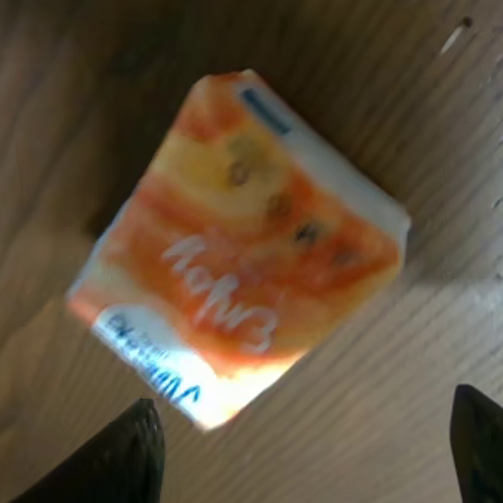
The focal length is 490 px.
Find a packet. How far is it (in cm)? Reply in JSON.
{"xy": [251, 244], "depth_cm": 9.2}
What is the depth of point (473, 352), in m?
0.126
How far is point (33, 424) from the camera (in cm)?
20.1
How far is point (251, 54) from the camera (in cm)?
11.0
